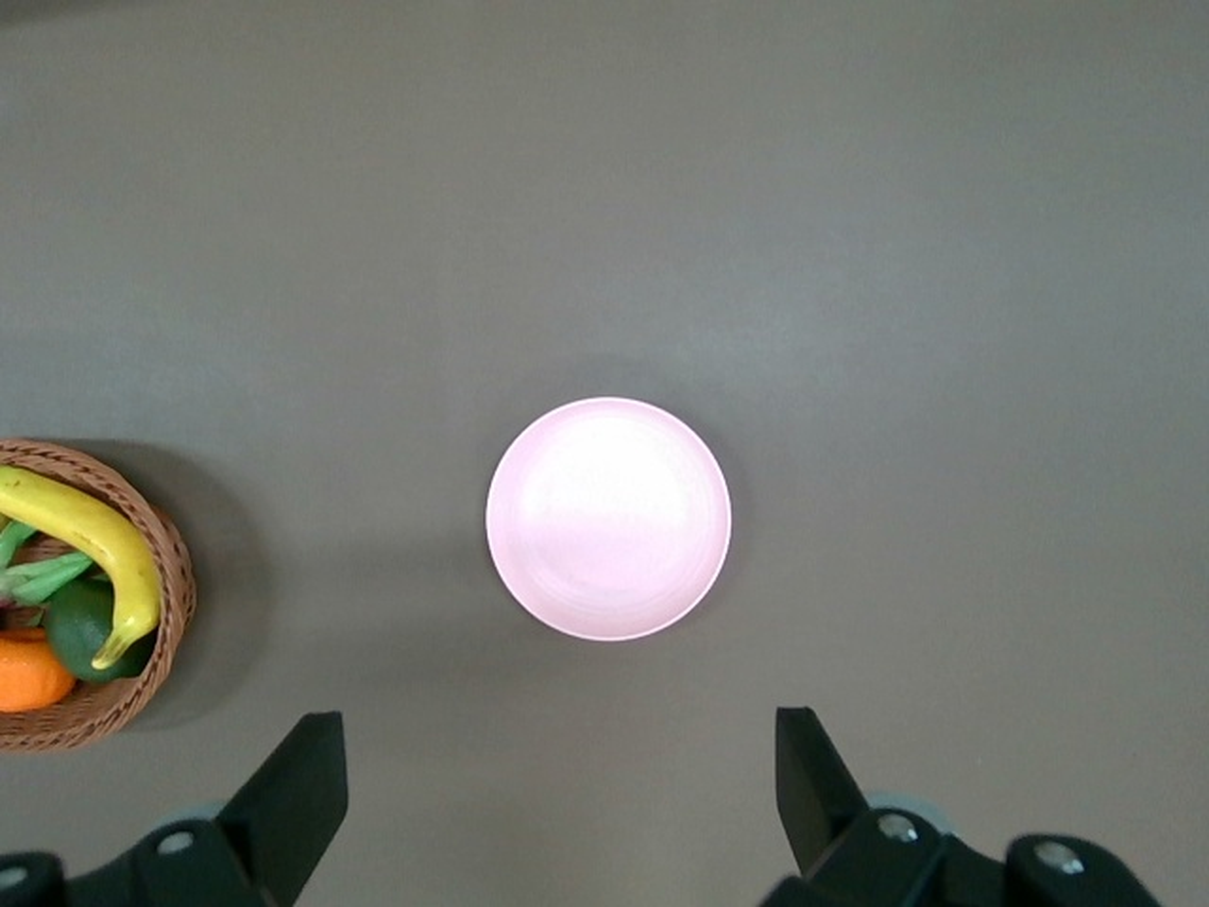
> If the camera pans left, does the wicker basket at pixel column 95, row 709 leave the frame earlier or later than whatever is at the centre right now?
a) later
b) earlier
a
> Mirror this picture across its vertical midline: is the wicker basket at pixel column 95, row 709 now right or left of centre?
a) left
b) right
b
